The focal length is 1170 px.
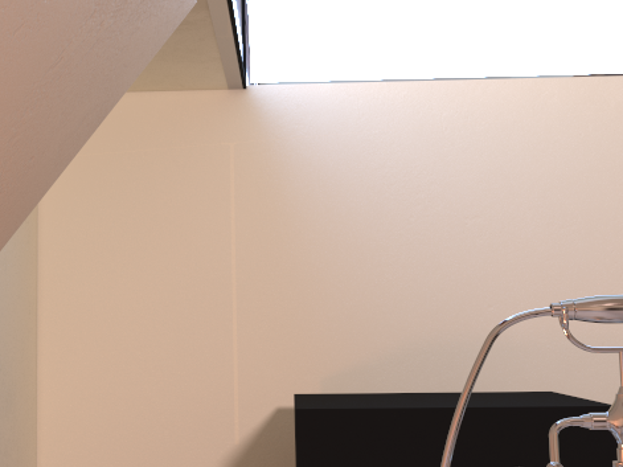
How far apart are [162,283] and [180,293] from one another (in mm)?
78

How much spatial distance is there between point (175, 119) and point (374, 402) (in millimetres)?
1509

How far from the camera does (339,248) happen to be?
174 inches

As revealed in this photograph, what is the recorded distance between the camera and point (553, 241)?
443cm

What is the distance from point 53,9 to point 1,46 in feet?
0.33

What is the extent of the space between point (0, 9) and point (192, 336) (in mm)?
3150

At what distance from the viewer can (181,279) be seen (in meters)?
4.39

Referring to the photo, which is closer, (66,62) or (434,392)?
(66,62)

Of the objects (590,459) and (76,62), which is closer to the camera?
(76,62)

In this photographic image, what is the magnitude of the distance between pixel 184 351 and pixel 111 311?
0.31 meters

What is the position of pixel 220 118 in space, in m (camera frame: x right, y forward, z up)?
(-0.35, 4.46, 0.44)

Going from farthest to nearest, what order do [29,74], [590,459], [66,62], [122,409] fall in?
[122,409]
[590,459]
[66,62]
[29,74]

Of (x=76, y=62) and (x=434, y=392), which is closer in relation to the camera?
(x=76, y=62)

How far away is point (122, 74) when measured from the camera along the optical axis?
6.24 feet

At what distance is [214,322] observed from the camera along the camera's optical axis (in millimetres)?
4375

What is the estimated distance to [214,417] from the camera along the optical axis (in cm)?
435

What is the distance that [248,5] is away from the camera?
4541 millimetres

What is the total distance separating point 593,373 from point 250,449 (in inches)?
50.5

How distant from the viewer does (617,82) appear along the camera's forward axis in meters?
4.51

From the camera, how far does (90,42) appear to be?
1.64m

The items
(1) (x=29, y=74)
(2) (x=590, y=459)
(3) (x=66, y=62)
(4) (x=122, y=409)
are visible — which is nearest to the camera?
(1) (x=29, y=74)

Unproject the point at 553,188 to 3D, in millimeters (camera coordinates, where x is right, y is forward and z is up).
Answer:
(897, 4450, 168)

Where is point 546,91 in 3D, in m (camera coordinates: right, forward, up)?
(0.88, 4.50, 0.53)
